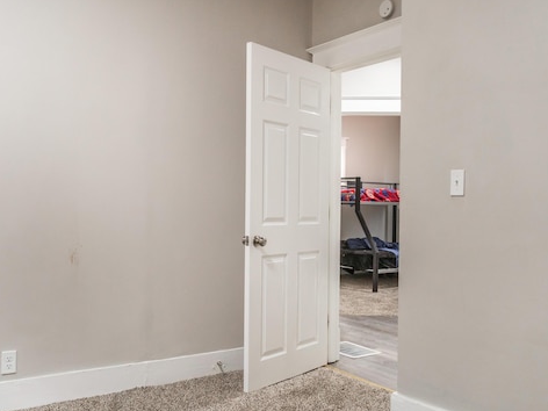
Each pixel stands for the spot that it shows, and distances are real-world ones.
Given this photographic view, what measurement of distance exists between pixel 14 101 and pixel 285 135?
148 centimetres

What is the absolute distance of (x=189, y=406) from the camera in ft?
8.17

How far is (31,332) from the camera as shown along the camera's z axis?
245 cm

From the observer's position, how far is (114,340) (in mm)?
2691

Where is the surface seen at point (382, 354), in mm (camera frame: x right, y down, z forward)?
(794, 1094, 3561)

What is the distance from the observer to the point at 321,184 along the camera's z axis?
3250mm

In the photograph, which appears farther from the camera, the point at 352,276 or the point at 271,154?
the point at 352,276

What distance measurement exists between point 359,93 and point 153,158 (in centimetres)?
415

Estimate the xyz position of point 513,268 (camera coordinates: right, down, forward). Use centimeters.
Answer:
(95, 25, 195)

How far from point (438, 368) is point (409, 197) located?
0.80 m

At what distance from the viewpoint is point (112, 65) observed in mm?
2710

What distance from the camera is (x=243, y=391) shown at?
2720mm

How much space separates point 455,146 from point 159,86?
5.55ft

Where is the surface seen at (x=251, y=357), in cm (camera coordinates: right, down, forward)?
(-13, 85, 271)

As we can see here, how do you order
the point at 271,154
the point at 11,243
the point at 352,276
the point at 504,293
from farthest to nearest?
the point at 352,276, the point at 271,154, the point at 11,243, the point at 504,293

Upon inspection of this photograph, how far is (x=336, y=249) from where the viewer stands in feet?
11.1

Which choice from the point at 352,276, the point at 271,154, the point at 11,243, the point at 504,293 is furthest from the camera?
the point at 352,276

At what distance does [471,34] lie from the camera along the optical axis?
213 cm

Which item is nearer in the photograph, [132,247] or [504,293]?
[504,293]

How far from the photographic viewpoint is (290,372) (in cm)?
298

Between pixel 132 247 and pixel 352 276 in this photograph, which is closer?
pixel 132 247

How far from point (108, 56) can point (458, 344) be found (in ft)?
7.59

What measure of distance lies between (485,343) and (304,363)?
4.37 feet
